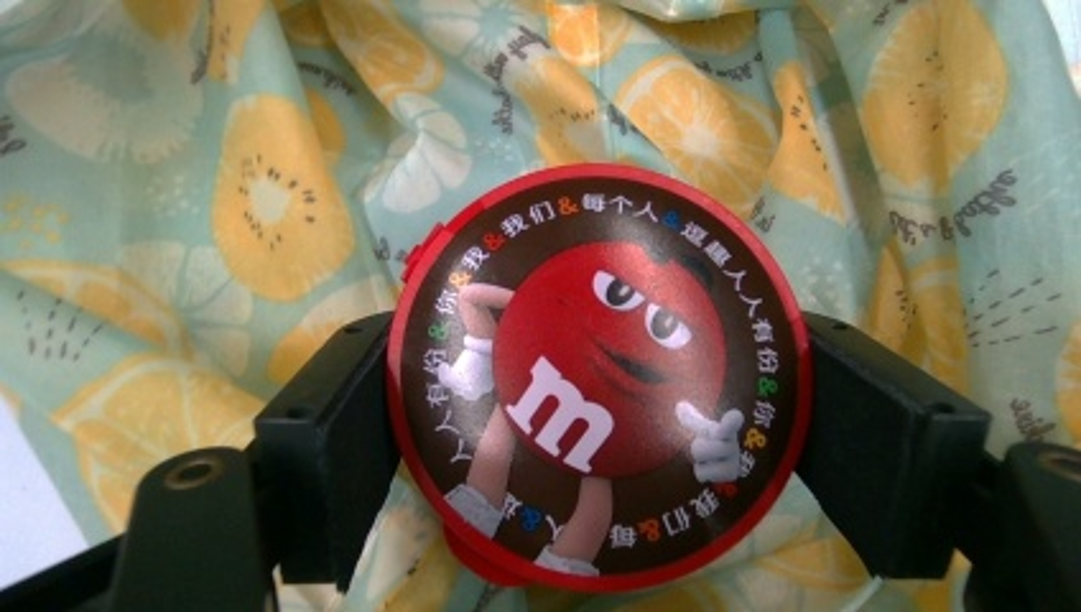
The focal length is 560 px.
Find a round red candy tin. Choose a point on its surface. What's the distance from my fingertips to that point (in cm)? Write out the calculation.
Where the fingertips would meet: pixel (583, 348), depth ≈ 11.2 cm
Round red candy tin: pixel (597, 363), depth ≈ 8.2 cm
Forward = object depth − fingertip depth = 8.2 − 11.2 = -3.0 cm
Right of the fingertips ≈ 0.0 cm
Down from the fingertips ≈ 0.0 cm
Distance = √(forward² + right² + down²) = √((-3.0)² + 0.0² + 0.0²) = 3.0 cm
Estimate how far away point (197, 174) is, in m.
0.14
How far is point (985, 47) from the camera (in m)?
0.10
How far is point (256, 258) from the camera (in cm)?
13.3
